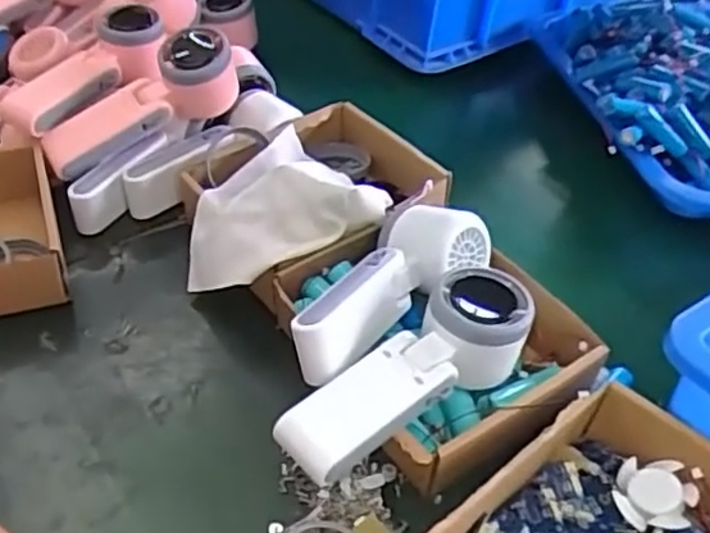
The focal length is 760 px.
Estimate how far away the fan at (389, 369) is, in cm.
43.3
